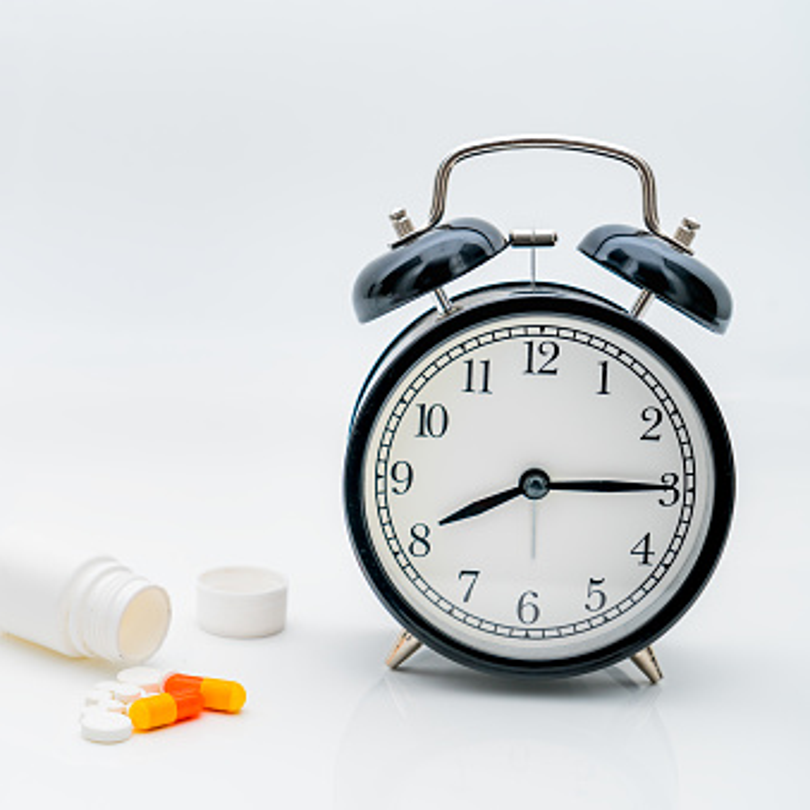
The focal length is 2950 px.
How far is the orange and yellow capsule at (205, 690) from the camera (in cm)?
75.0
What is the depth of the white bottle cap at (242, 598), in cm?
79.6
